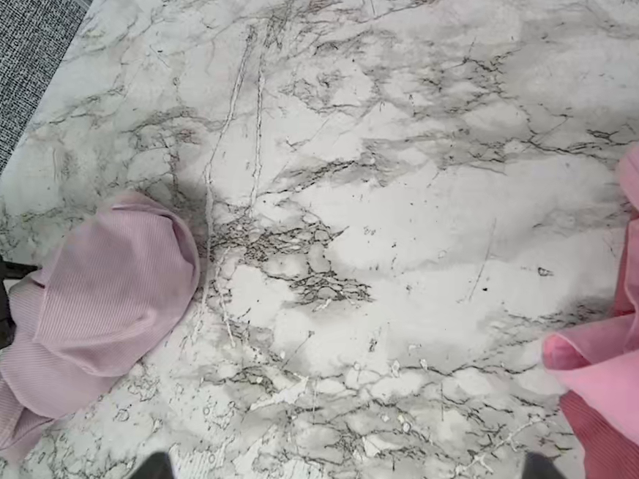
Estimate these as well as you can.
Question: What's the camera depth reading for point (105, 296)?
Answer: 0.374 m.

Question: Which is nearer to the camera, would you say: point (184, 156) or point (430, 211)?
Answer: Point (430, 211).

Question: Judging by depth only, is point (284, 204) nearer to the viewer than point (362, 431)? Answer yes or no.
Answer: No.

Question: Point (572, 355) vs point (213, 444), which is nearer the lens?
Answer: Point (572, 355).

